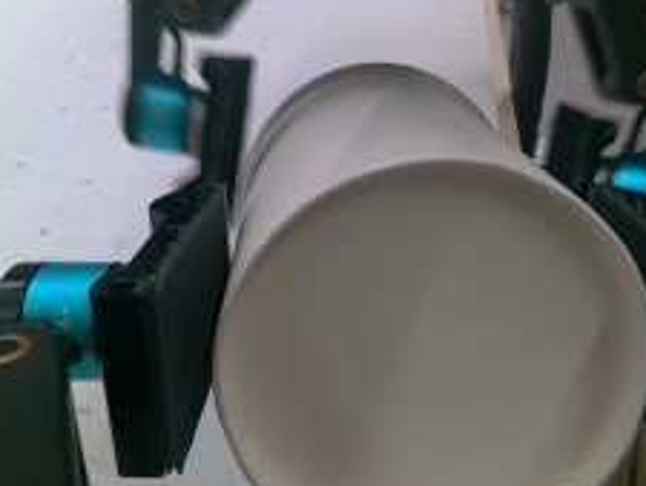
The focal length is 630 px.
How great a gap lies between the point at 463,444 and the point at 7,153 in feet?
0.90

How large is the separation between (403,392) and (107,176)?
0.780ft

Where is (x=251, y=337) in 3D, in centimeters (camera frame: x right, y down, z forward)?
(-0.9, 1.2, 8.0)

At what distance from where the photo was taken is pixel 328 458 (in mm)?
83

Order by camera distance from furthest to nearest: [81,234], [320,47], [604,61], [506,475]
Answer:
[320,47] > [81,234] > [604,61] > [506,475]

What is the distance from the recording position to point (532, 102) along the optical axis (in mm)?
345

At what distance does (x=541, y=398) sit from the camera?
8.1 centimetres

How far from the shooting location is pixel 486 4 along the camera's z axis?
1.376ft

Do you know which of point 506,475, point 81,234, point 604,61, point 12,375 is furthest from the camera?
point 81,234

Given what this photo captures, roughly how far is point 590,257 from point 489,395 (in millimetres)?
22

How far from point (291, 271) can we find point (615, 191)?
58 mm

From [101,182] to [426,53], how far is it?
8.03 inches

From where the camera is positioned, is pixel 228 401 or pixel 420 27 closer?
pixel 228 401

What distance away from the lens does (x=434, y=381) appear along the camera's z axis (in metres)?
0.08

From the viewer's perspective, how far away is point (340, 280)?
7.6 centimetres

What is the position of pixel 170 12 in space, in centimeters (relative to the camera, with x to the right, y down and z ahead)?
(-2.9, -4.5, 12.0)

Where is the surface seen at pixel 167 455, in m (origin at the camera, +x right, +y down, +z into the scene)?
(-0.019, 0.027, 0.080)

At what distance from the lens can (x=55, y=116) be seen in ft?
1.03

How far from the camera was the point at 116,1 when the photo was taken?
1.273 ft

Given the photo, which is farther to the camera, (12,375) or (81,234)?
(81,234)

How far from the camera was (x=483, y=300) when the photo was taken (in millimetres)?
77

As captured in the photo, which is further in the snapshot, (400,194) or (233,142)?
(233,142)
